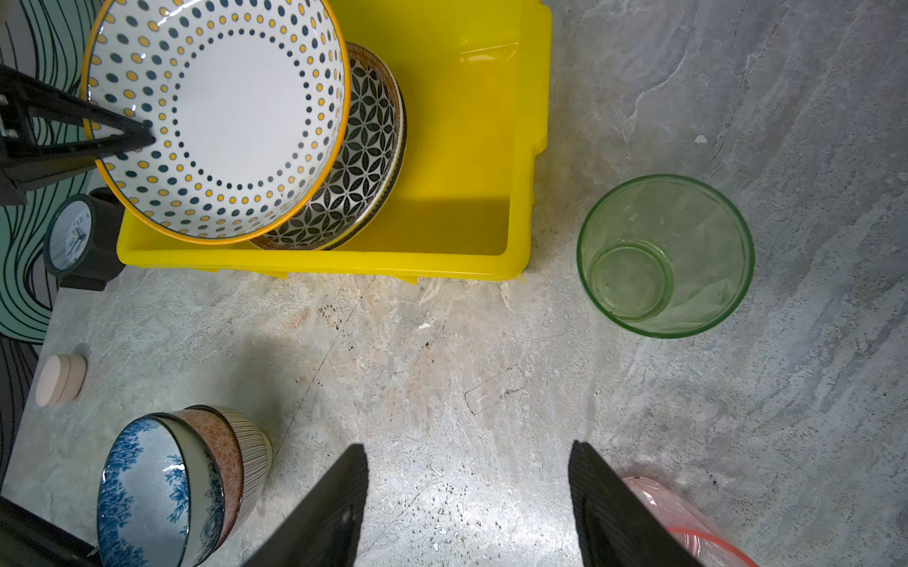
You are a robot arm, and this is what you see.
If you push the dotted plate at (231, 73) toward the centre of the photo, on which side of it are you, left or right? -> Left.
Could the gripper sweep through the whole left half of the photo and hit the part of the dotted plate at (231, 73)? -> Yes.
